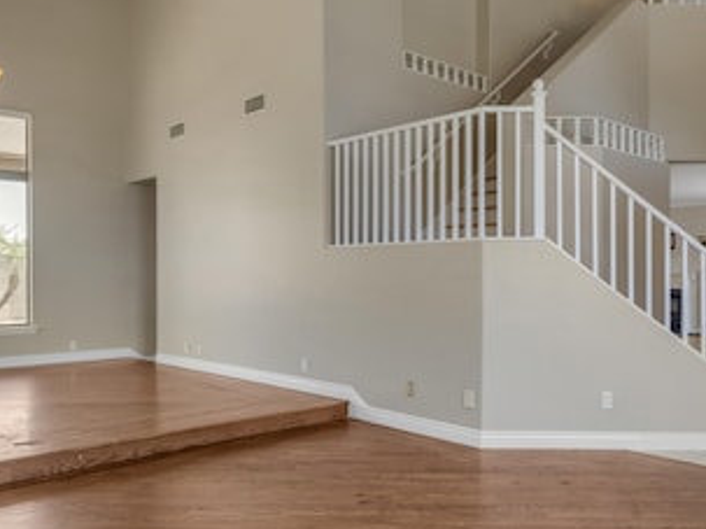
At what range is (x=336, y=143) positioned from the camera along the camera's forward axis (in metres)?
5.50

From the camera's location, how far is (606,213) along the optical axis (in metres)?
5.79

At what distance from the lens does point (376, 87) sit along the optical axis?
5.88 meters

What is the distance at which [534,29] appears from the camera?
788 cm

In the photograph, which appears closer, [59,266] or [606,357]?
[606,357]

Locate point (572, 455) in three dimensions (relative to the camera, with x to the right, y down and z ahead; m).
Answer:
(1.46, 1.27, 4.12)

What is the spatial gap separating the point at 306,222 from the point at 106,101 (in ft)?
13.2

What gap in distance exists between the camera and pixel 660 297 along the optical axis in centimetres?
600

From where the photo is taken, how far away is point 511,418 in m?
4.36

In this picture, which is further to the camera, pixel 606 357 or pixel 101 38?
pixel 101 38

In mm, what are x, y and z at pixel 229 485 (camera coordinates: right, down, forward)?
(-678, 1264, 3778)

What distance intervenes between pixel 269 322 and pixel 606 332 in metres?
3.19

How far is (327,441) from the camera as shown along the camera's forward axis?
4.69 metres

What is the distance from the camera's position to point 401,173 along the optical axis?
523 cm

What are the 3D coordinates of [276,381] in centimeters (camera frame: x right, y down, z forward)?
(-68, 109, 613)

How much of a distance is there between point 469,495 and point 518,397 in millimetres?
1081

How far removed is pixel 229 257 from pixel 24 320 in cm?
284

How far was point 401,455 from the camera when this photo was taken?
4.25 metres

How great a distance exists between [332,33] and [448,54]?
1926 millimetres

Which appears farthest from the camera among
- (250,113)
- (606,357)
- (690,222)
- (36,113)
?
(690,222)

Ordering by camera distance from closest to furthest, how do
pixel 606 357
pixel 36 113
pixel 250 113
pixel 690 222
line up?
pixel 606 357 < pixel 250 113 < pixel 36 113 < pixel 690 222

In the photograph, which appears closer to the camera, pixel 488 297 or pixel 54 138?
pixel 488 297

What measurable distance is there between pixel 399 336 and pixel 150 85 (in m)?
4.97
